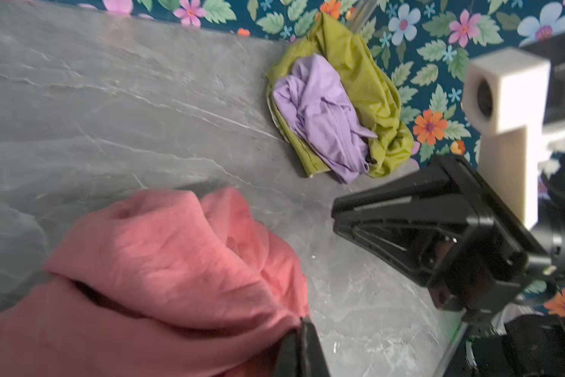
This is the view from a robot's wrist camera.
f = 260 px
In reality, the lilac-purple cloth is 121 millimetres wide.
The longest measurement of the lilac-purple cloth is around 221 millimetres.
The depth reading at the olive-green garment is 511 millimetres.
